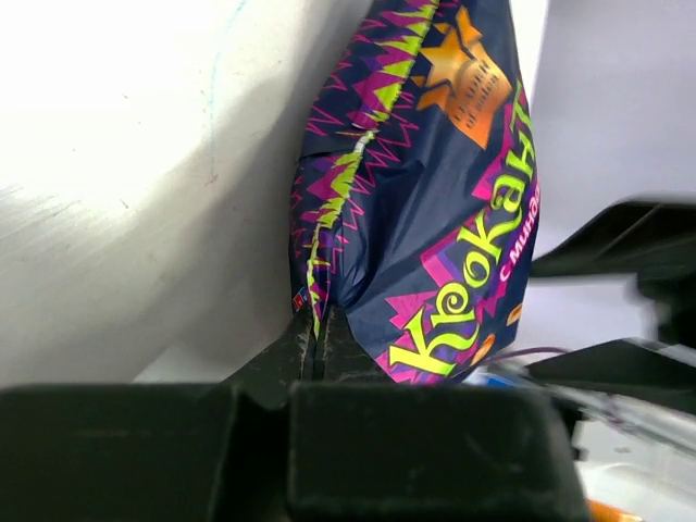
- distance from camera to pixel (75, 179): 98 millimetres
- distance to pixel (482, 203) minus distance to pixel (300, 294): 26 millimetres
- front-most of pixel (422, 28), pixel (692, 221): pixel (422, 28)
